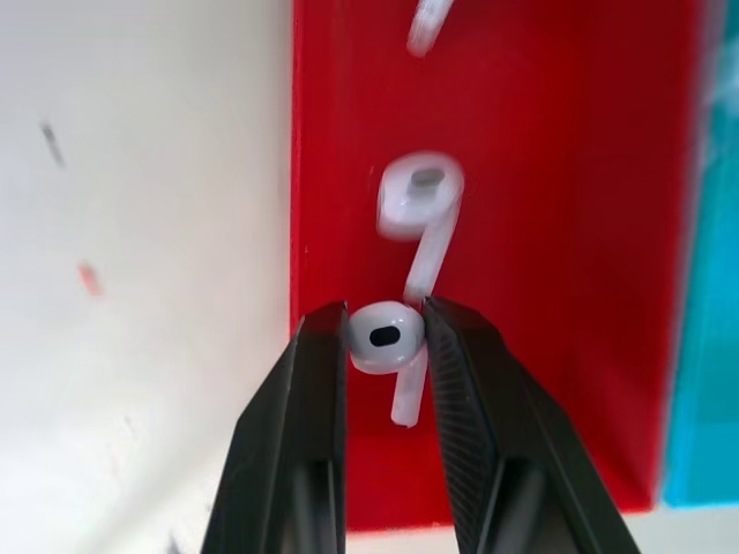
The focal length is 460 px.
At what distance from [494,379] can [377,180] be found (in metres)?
0.063

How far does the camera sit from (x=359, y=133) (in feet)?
0.374

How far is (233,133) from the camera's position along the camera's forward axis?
0.395ft

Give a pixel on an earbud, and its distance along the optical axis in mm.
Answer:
(381, 336), 95 mm

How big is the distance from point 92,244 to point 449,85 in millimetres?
104

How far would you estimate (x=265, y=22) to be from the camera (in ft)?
0.380

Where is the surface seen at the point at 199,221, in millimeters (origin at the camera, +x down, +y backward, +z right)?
(-15, -123, -44)

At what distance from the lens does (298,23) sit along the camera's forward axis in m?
0.101

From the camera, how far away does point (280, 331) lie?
126mm

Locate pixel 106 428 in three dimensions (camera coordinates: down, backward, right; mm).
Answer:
(44, -130, -74)

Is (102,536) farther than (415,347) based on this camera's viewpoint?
Yes

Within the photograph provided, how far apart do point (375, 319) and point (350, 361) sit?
25 millimetres

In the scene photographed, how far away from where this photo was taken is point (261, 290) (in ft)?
0.411

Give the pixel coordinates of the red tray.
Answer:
[576, 380]

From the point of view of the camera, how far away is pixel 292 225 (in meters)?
0.111

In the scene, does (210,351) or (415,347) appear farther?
(210,351)

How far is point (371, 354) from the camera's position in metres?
0.095

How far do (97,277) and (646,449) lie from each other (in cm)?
14.8
